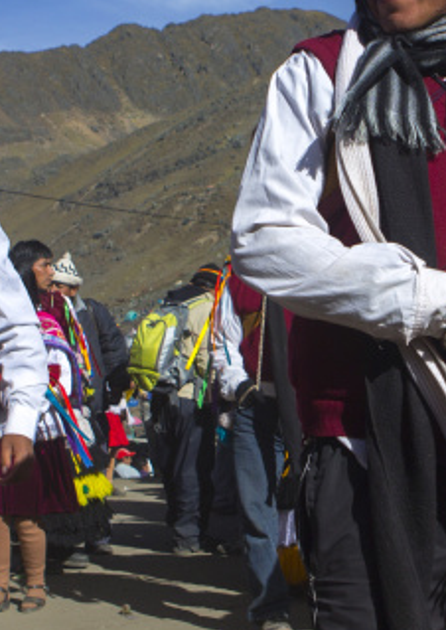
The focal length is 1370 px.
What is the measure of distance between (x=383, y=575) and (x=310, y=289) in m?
0.52

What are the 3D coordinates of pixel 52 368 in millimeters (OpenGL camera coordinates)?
(-1025, -318, -8240)

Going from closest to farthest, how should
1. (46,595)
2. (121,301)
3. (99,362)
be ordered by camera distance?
1. (46,595)
2. (99,362)
3. (121,301)

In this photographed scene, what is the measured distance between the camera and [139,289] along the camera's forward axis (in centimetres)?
6917

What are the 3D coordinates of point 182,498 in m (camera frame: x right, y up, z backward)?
(-0.31, -1.38, -10.51)

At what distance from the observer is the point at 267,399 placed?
23.1ft

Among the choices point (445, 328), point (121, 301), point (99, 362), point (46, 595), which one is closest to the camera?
point (445, 328)

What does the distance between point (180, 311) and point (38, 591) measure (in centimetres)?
321

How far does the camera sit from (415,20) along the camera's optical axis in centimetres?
263

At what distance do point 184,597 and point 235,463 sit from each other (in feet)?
4.48

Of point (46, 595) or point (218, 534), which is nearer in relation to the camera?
point (46, 595)

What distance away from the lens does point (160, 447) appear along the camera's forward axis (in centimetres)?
1109

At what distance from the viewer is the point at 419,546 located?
2495 millimetres

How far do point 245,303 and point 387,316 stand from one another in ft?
16.2

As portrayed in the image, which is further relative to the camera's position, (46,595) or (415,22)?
(46,595)

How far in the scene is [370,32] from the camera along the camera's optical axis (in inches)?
105

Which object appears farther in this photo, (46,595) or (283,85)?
(46,595)

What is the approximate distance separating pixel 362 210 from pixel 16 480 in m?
2.02

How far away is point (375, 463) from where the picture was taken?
2489 millimetres

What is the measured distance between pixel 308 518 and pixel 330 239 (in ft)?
1.81

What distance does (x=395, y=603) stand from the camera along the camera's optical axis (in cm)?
248

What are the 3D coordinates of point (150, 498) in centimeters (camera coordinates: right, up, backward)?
(-76, -191, -1448)

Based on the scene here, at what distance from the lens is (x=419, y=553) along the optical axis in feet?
8.20
